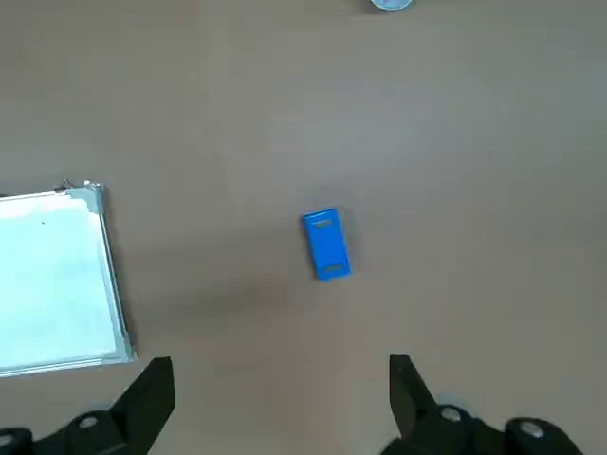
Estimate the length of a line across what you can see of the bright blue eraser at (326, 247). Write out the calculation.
Physical size ≈ 11.1 cm
Endpoints: (318, 210), (334, 278)
Apparent size = √((334 − 318)² + (278 − 210)²) = 70 px
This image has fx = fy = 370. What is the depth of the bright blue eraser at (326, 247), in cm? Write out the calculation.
Distance = focal length × physical size ÷ apparent size = 370 × 11.1 ÷ 70 = 58.7 cm
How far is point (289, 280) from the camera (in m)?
0.610
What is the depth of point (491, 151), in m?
0.589
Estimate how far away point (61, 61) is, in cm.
55.8
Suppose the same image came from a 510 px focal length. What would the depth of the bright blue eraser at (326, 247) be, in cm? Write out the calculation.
Distance = focal length × physical size ÷ apparent size = 510 × 11.1 ÷ 70 = 80.9 cm
